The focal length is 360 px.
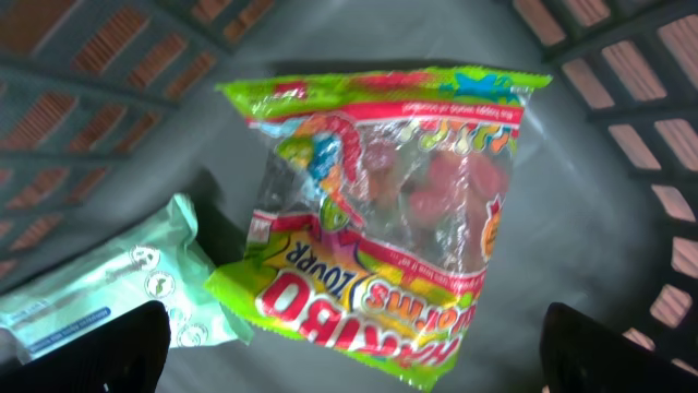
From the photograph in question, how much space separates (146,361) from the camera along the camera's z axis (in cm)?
8.7

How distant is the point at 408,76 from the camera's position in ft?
0.526

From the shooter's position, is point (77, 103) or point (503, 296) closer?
point (77, 103)

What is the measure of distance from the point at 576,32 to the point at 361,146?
0.304 feet

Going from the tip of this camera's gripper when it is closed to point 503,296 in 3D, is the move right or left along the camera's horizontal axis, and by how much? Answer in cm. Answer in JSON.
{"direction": "right", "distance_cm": 8.4}

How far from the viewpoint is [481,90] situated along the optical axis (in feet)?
0.525

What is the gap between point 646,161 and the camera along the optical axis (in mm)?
150

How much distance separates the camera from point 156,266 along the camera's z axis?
0.168 metres

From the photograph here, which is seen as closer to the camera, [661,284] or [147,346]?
[147,346]

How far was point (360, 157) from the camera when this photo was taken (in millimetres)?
150

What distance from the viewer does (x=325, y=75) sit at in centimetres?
17.5

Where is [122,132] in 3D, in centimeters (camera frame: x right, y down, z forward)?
(-10.1, -2.9, 15.5)

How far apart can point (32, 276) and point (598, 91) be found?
288 mm

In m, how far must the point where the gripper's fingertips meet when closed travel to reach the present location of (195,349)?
0.154

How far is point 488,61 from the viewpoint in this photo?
6.75 inches

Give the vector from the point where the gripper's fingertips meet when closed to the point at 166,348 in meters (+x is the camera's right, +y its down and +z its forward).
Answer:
(-0.049, 0.008, 0.001)

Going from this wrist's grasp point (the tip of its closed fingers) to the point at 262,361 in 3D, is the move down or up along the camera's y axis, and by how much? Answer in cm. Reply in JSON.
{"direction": "down", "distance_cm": 6.3}

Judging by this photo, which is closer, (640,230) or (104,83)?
(104,83)

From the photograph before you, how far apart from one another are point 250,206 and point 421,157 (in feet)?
0.313

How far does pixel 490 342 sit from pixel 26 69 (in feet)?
0.746

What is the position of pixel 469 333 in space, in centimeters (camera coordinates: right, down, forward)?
(6.6, 7.5, 19.7)

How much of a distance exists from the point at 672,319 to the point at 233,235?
21.5 centimetres

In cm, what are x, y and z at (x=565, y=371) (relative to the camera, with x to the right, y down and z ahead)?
(4.8, 3.9, 7.8)

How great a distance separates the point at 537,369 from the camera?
0.637 feet

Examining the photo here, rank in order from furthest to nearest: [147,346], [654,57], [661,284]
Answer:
[661,284] > [654,57] > [147,346]

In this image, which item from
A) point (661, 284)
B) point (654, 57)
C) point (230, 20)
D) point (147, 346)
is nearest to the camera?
point (147, 346)

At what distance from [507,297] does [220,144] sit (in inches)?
6.83
